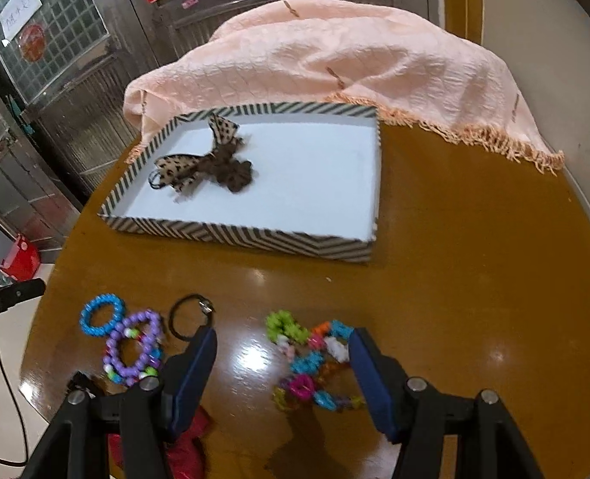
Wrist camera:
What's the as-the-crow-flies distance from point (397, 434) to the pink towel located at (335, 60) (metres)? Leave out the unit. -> 0.467
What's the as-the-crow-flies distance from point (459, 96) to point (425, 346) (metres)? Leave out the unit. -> 0.343
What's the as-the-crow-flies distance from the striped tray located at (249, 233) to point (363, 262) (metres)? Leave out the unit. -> 0.102
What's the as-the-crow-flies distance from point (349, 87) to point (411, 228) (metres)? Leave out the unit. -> 0.295
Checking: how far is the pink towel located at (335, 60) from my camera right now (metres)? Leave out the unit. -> 0.359
